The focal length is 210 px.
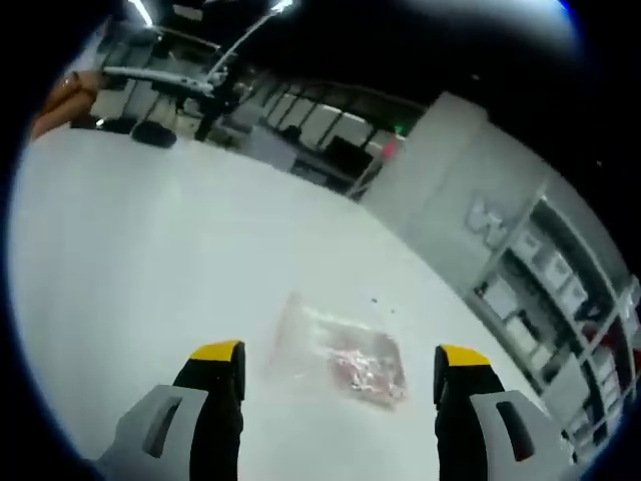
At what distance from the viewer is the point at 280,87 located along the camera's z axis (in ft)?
12.609

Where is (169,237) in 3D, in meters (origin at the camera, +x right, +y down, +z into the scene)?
(-0.147, -0.010, 0.149)

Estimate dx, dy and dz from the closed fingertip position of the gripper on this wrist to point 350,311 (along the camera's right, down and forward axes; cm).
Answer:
(0.8, 1.7, 11.2)

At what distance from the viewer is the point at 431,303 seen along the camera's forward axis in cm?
45.4

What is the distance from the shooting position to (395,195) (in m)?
2.483

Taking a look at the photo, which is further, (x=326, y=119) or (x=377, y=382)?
(x=326, y=119)

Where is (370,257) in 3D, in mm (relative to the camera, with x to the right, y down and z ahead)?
(77, 16, 444)

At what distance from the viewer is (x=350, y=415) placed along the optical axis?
0.123 m

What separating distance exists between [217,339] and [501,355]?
0.857 metres

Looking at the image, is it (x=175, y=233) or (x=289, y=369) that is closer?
(x=289, y=369)

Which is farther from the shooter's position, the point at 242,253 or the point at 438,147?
the point at 438,147

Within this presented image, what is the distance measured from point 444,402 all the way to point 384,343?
0.128 m

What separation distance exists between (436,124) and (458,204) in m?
1.087

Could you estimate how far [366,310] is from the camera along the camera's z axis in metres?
0.264

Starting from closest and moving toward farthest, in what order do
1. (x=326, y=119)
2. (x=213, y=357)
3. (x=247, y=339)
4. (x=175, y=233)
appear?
(x=213, y=357), (x=247, y=339), (x=175, y=233), (x=326, y=119)

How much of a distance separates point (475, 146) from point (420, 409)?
112.79 inches

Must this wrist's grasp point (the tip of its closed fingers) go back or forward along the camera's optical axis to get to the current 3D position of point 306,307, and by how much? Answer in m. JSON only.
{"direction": "forward", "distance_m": 0.074}

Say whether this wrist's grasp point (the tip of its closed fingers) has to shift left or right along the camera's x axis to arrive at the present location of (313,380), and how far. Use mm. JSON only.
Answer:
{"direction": "left", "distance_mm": 26}

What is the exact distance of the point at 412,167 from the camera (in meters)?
2.353

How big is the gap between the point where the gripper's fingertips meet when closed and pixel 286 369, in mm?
54

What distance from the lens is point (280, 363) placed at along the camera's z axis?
0.435ft

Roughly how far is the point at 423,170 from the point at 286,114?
344.9 centimetres

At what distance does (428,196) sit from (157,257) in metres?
2.548

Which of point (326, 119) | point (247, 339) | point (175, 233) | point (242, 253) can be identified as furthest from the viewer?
point (326, 119)

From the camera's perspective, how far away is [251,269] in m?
0.195

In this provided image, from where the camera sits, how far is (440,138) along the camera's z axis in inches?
84.37

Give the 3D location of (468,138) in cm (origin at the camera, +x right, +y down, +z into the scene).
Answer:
(164.1, -134.7, 194.8)
